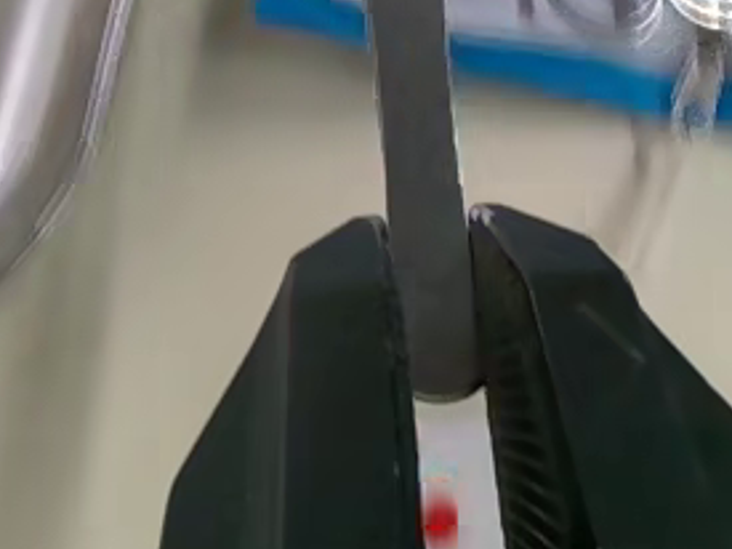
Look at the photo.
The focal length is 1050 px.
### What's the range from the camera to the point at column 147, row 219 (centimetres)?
20.1 centimetres.

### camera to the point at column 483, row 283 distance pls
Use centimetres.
9.6 centimetres.

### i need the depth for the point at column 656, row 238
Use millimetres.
202 millimetres.

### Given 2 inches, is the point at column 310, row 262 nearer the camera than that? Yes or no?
No.

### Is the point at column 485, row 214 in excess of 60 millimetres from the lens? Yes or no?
Yes.

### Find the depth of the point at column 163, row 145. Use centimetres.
20.7 centimetres.

